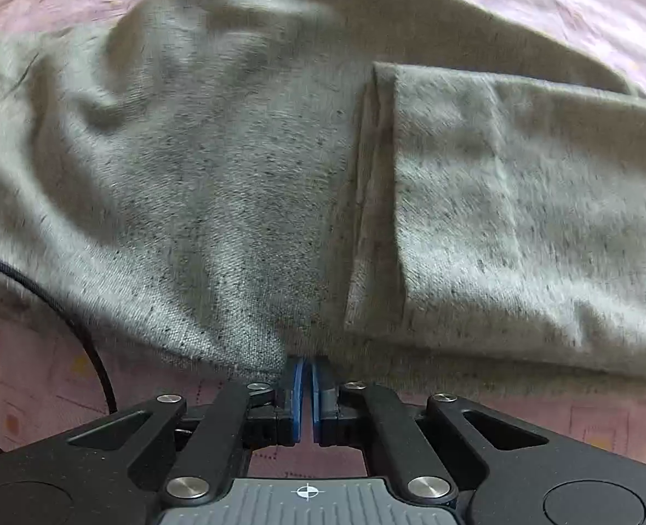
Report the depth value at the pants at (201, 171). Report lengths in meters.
0.173m
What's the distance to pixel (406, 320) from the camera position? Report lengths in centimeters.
14.0cm
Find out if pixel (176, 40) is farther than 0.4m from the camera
no
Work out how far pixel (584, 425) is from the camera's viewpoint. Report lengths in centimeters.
13.9cm
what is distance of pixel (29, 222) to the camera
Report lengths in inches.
6.0in
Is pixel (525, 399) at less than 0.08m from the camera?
no
